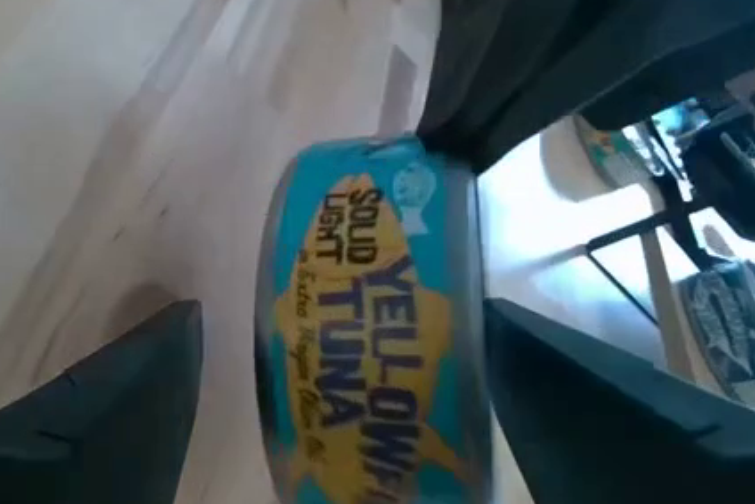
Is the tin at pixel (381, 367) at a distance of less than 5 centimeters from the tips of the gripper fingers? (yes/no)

yes

